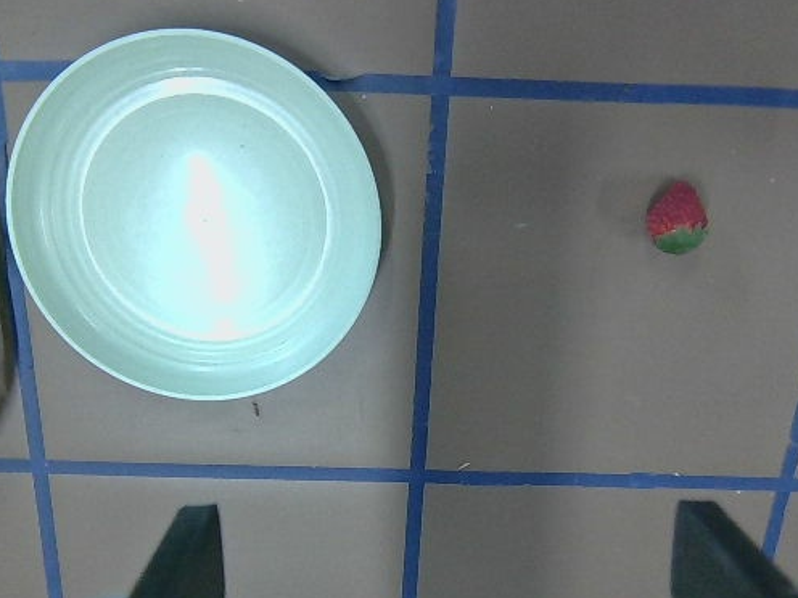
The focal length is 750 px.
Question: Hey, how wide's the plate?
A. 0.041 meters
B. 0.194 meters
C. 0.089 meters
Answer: B

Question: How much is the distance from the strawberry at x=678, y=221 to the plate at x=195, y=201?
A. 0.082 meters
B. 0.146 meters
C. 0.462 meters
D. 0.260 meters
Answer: D

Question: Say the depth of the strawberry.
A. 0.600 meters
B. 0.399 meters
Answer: B

